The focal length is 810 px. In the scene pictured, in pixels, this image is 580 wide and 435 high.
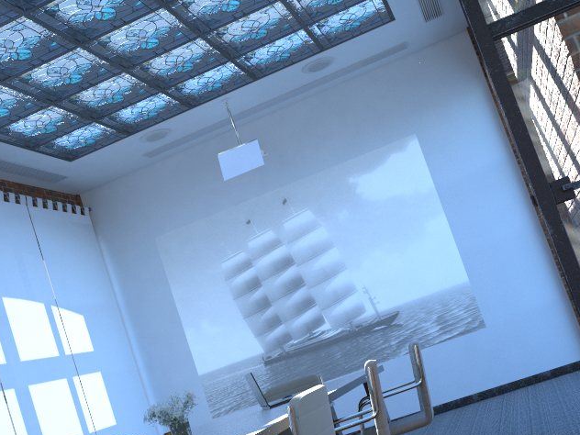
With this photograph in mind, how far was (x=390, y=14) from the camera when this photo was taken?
8182mm

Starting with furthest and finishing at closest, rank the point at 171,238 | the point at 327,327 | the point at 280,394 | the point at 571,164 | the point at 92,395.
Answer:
the point at 171,238, the point at 327,327, the point at 92,395, the point at 280,394, the point at 571,164

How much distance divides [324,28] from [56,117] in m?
2.72

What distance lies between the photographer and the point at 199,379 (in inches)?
389

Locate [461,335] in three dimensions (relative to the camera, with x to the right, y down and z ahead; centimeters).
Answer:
(193, 133, 909)

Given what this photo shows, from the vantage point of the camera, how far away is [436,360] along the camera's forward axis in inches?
360

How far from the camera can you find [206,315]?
993 centimetres

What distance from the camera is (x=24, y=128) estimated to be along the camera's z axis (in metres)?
7.92

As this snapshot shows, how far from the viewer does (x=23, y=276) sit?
8.49m

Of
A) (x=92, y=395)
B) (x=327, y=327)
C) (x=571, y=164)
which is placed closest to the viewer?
(x=571, y=164)

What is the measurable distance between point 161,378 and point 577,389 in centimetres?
503

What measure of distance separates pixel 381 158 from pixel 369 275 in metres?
1.38

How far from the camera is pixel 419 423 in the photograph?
18.3 ft

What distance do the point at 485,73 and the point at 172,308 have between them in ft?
15.2

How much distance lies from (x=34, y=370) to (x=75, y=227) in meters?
2.37

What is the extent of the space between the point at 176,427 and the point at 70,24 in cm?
328

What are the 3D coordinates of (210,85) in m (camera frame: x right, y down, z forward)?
(-0.81, -1.35, 8.45)

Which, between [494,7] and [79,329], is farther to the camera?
[79,329]

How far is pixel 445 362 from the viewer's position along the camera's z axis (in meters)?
9.11

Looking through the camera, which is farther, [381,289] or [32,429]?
[381,289]

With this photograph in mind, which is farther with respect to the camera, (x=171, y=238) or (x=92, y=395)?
(x=171, y=238)

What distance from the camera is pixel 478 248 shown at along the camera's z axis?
9125 millimetres

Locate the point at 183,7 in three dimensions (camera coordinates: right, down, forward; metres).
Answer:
(-0.85, -1.67, 6.63)
